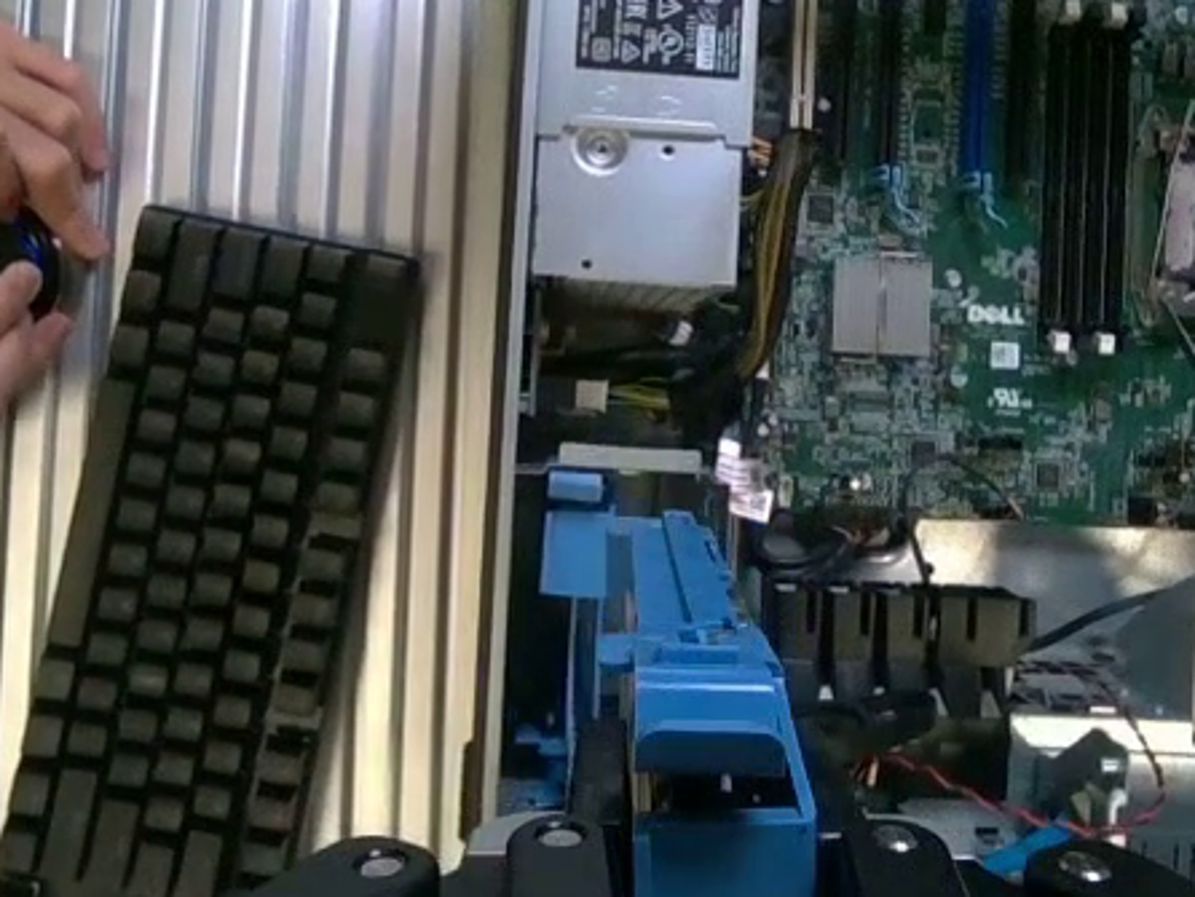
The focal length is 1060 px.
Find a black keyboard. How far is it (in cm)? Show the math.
Position in the image: (218, 555)
Edge pixels: (60, 586), (337, 647)
Size in the image = sqrt((337 - 60)^2 + (647 - 586)^2) = 284 px
Actual size ≈ 12.0 cm
Distance = focal length * actual size / size in the image = 1060 * 12.0 / 284 = 44.8 cm
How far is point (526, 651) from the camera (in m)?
0.348
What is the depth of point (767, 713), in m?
0.112
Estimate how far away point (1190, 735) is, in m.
0.396
